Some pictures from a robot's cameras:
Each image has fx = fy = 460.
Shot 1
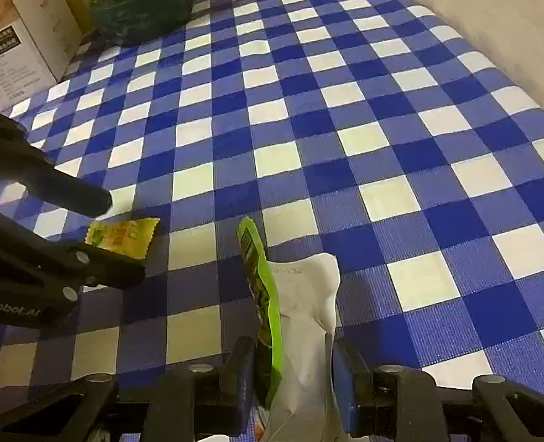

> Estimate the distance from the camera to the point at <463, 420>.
approx. 81 mm
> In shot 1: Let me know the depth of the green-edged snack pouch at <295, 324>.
approx. 142 mm
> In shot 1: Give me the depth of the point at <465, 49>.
approx. 326 mm
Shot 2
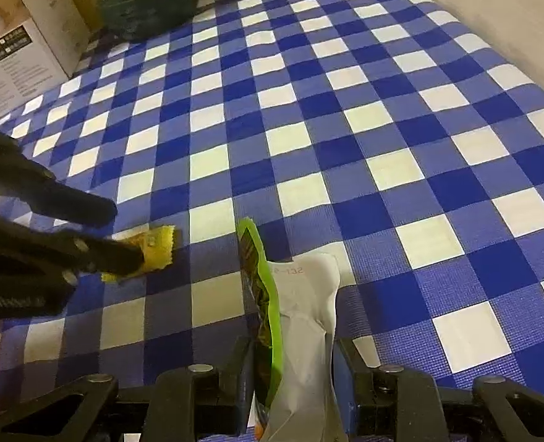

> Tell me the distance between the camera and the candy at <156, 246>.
approx. 252 mm
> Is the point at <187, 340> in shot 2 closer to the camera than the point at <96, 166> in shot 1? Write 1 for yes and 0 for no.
1
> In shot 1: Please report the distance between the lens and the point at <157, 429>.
approx. 70 mm
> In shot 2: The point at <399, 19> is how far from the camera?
approx. 386 mm
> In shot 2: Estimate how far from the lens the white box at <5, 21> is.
approx. 419 mm
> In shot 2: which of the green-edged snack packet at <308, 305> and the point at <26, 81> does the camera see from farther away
the point at <26, 81>
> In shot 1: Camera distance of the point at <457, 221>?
approx. 222 mm
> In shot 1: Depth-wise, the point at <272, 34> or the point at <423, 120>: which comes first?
the point at <423, 120>
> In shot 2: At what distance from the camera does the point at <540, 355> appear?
approx. 164 mm
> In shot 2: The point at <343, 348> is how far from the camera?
approx. 127 mm
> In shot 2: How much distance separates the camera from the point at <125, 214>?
approx. 296 mm
